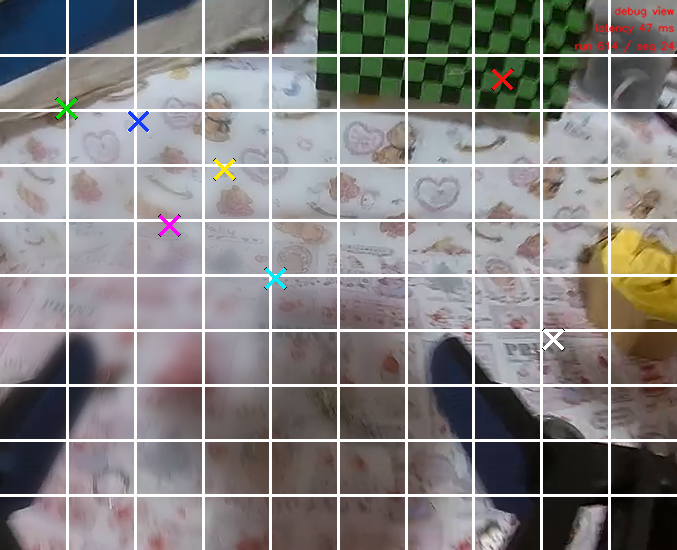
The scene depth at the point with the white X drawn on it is 290 millimeters.
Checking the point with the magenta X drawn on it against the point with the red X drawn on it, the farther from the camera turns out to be the point with the magenta X drawn on it.
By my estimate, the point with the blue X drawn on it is 265 millimeters from the camera.
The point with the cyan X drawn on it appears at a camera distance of 312 millimeters.
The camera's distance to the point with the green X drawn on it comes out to 256 millimeters.
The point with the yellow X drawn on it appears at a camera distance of 297 millimeters.
